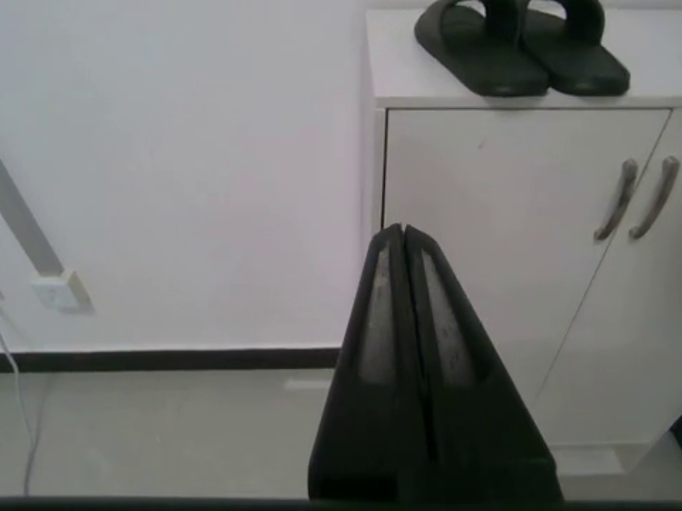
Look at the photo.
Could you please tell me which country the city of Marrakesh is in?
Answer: Marrakesh is in Morocco.
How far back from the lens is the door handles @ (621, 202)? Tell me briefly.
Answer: The camera is 37.8 centimetres from the door handles @ (621, 202).
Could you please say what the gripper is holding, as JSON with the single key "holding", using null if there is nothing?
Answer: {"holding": null}
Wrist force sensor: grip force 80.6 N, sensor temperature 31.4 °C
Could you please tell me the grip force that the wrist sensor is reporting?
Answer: The grip force is 80.6 N.
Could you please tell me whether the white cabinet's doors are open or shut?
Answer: The cabinet's doors are shut.
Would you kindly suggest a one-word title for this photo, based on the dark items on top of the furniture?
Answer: Slippers
